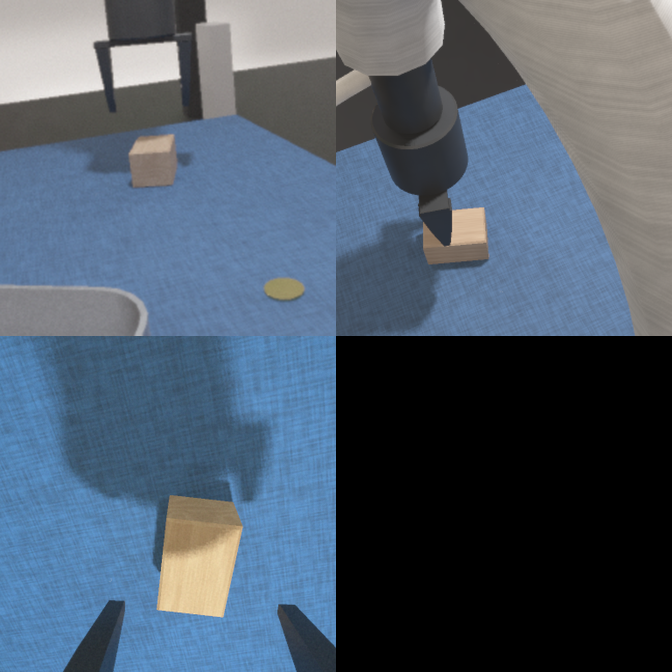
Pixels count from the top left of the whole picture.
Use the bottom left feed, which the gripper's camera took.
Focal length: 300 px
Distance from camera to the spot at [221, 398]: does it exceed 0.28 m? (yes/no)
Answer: No
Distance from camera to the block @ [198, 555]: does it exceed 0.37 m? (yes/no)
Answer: No
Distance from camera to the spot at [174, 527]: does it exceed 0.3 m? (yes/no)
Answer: No
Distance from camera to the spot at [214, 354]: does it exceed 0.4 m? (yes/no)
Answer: No
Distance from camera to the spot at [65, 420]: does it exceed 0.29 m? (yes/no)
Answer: No
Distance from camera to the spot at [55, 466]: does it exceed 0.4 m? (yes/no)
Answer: No
